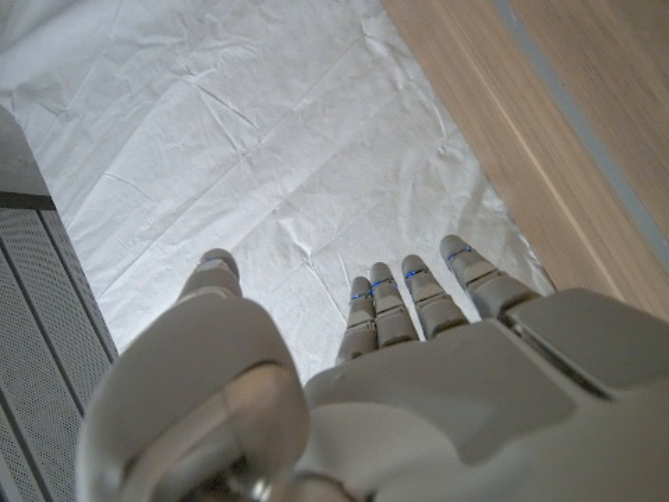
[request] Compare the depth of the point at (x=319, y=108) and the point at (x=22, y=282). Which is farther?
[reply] I'd go with the point at (x=22, y=282).
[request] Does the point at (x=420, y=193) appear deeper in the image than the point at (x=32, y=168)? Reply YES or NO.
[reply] NO
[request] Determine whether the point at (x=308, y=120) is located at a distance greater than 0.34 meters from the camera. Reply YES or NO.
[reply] YES
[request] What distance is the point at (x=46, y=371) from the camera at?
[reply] About 1.107 meters.
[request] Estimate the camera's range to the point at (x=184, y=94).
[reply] Its depth is about 0.615 meters.
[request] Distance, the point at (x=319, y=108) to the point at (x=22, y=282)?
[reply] My estimate is 1.456 meters.
